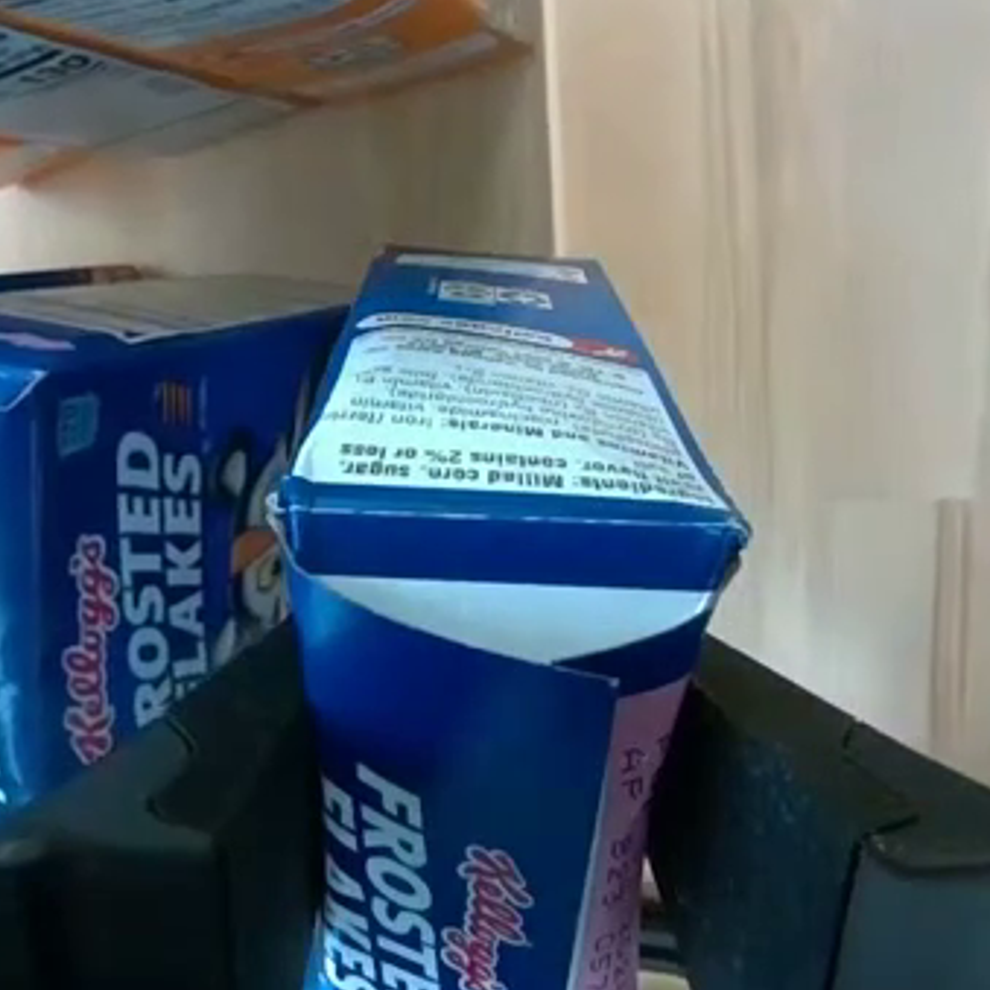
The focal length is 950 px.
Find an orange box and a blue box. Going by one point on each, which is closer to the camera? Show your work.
Orange box: pixel (311, 21), depth: about 12.6 cm
Blue box: pixel (518, 530), depth: about 7.2 cm
Compare the depths: 7.2 < 12.6
Closer: blue box
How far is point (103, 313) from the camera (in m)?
0.14
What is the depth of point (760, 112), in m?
0.31
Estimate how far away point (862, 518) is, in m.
0.33
